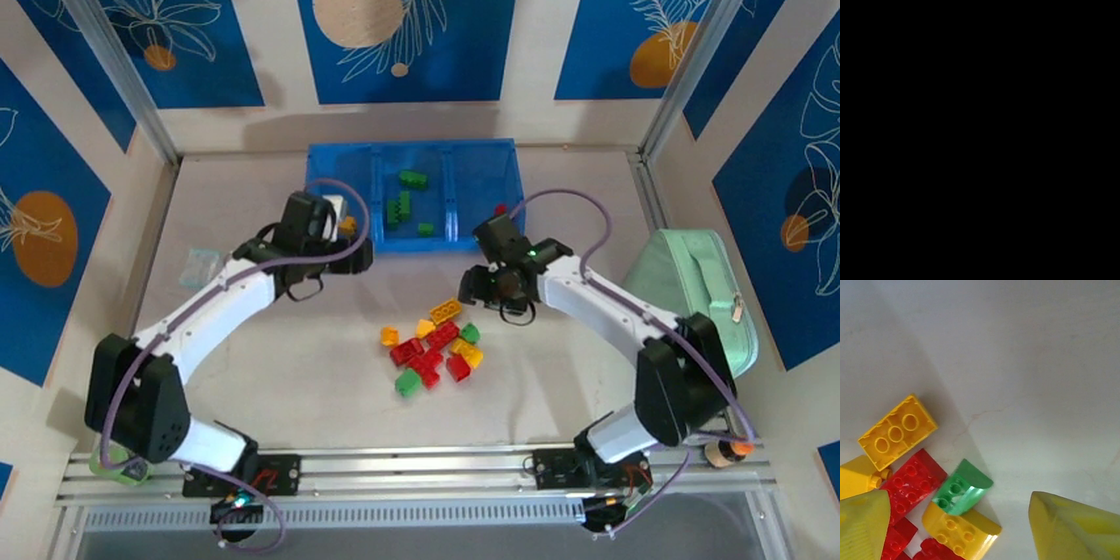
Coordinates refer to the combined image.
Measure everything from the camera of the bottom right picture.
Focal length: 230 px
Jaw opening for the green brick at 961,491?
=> approx. 0.041 m
